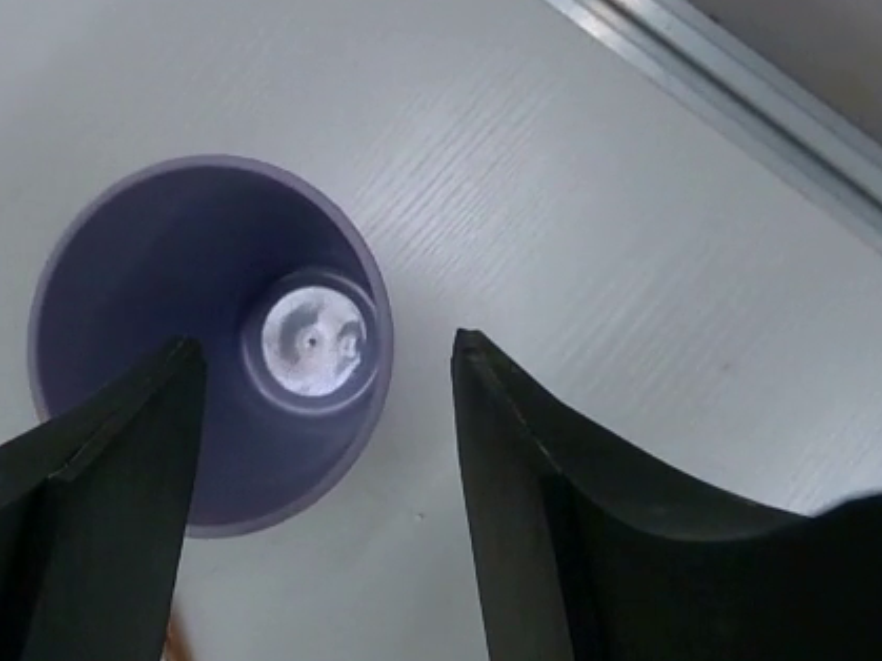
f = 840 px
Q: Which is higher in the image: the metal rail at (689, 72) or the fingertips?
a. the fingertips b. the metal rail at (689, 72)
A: b
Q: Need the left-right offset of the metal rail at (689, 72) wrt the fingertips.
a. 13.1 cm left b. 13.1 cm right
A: b
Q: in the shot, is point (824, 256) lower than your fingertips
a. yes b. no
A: b
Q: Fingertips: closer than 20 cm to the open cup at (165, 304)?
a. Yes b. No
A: a
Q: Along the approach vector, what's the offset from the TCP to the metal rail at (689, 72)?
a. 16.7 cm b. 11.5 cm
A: a
